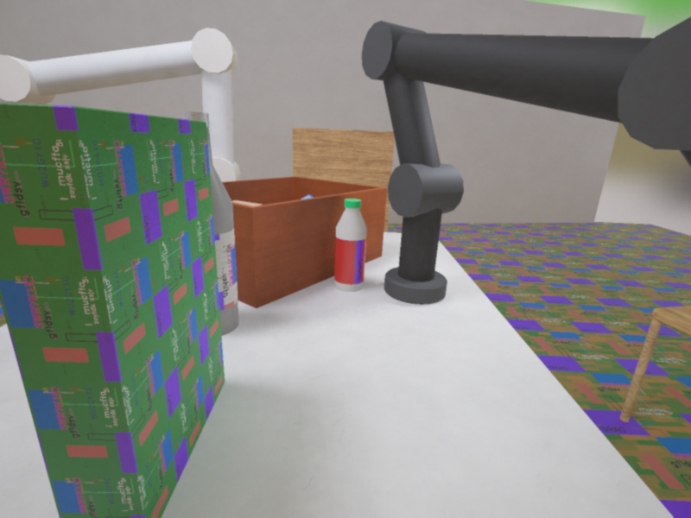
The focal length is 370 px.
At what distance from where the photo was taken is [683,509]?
1075 millimetres

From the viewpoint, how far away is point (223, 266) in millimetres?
508

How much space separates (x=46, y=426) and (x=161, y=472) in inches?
3.46

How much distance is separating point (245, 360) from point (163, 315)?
0.23 m

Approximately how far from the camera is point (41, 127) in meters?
0.17

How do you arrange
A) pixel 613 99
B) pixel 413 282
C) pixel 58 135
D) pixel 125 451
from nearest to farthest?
1. pixel 58 135
2. pixel 125 451
3. pixel 613 99
4. pixel 413 282

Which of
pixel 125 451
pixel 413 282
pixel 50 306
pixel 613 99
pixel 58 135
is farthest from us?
pixel 413 282

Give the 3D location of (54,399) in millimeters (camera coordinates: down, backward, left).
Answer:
(84, -222, 174)

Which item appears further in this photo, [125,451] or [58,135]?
[125,451]

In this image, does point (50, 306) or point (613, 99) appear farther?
point (613, 99)

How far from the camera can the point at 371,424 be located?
1.249 feet

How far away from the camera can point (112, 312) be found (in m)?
0.21

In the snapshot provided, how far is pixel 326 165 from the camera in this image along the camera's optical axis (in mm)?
2523

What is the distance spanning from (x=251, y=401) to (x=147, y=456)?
157mm

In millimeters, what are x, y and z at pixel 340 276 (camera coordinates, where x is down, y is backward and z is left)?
(33, -702, 9)

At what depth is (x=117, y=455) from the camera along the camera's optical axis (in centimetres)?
23.6

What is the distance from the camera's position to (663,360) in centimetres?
183.9

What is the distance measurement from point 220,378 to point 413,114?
0.50 meters

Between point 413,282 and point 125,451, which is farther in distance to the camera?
point 413,282

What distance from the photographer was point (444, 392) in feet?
1.42

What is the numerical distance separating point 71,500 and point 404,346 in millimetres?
388

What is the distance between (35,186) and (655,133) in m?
0.40

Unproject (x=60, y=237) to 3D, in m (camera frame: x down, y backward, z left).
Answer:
(-0.011, -0.192, 0.147)
